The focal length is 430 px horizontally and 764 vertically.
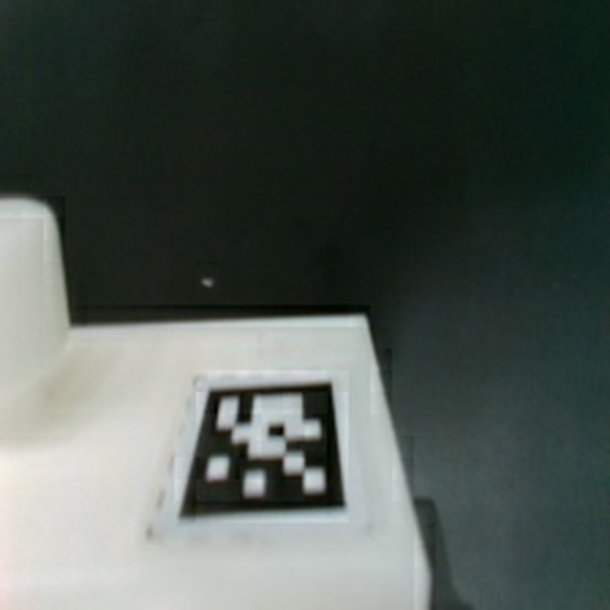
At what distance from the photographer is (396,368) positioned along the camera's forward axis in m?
0.105

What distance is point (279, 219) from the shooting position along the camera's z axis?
0.098 m

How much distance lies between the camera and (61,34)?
3.56 inches

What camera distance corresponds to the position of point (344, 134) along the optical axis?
3.76 inches

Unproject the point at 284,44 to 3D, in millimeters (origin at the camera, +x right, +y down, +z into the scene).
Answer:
(-5, -31, 92)

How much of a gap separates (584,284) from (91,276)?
11.5 centimetres

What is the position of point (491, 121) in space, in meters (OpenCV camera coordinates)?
(0.041, -0.022, 0.096)

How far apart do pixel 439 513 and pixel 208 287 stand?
0.219ft

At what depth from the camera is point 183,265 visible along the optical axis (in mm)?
99

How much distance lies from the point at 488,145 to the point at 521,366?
0.032 meters

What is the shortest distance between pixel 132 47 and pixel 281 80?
3.2 cm

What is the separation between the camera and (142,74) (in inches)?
3.63

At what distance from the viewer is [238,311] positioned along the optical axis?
0.332 ft

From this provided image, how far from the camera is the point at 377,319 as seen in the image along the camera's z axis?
10.3cm

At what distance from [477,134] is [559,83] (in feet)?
0.061

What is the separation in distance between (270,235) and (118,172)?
0.034m

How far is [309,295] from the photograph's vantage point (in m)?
0.101

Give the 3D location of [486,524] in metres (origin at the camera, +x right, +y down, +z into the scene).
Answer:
(0.046, 0.033, 0.112)
